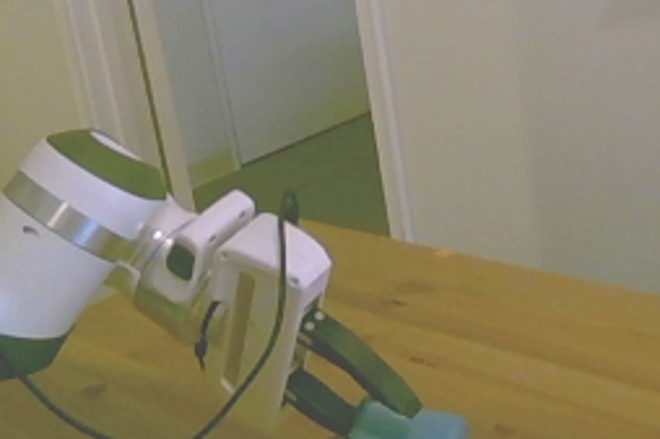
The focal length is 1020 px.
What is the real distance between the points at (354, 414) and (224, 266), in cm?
15.5
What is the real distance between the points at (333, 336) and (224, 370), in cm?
13.1
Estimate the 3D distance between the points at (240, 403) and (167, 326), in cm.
9.7
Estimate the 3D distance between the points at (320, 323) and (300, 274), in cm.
5.1
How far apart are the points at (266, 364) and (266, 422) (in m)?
0.069
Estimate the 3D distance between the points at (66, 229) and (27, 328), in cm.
7.0
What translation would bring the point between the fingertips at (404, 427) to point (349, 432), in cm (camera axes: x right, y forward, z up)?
-4.1, 2.1, -1.0
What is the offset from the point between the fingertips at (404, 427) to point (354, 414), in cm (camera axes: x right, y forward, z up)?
-3.8, 3.1, 0.0
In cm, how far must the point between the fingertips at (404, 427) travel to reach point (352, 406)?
5.4
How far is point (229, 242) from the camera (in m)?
0.712
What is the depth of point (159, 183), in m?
0.755
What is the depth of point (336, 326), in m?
0.734
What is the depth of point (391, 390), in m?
0.716
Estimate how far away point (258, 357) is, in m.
0.767
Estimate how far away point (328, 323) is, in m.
0.733
